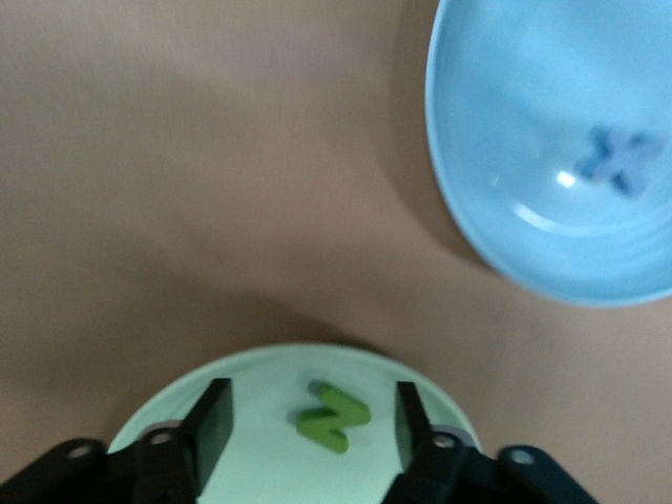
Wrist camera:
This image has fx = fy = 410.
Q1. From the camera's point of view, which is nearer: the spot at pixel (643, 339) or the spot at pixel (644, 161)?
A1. the spot at pixel (644, 161)

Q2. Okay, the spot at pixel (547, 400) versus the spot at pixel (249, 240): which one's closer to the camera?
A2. the spot at pixel (249, 240)

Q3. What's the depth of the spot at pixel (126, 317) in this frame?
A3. approx. 0.187 m

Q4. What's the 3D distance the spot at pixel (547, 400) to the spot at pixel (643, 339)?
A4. approx. 0.063 m

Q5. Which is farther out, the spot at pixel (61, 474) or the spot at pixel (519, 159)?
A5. the spot at pixel (519, 159)

